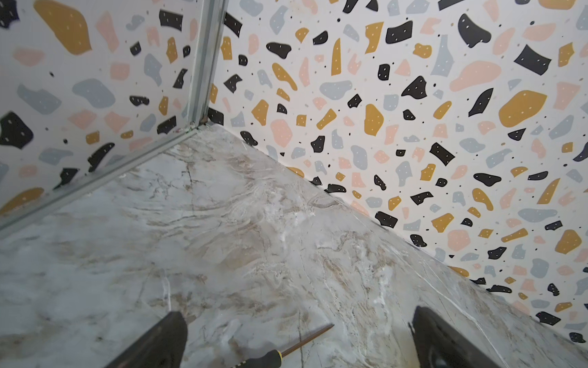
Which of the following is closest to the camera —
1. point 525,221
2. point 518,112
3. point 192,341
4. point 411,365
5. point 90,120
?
point 192,341

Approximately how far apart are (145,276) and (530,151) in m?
0.658

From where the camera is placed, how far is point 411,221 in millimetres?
557

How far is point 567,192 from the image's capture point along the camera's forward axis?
0.434m

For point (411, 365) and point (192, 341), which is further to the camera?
point (411, 365)

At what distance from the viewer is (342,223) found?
1.606 ft

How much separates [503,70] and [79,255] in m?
0.651

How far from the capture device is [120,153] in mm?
435

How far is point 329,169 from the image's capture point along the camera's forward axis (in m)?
0.549

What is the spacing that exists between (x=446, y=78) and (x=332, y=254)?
14.06 inches

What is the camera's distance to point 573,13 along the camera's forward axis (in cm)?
32.5

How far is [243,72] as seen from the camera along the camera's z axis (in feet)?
1.646

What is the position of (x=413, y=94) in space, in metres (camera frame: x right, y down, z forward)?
(0.224, -0.155, 0.427)

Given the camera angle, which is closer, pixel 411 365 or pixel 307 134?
pixel 411 365

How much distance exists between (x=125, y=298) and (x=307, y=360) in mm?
221

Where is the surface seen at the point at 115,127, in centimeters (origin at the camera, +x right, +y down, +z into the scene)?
(-30.1, -8.8, 40.1)

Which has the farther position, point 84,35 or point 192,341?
point 84,35

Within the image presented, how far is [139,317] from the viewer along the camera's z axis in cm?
24.6

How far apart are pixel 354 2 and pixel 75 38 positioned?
1.306ft

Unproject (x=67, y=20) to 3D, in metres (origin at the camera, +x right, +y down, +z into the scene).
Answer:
(-0.260, -0.176, 0.278)

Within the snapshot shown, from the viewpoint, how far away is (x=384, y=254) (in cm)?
47.6

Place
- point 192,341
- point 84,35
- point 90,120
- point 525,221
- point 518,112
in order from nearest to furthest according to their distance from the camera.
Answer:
point 192,341
point 84,35
point 90,120
point 518,112
point 525,221

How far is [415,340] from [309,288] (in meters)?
0.276
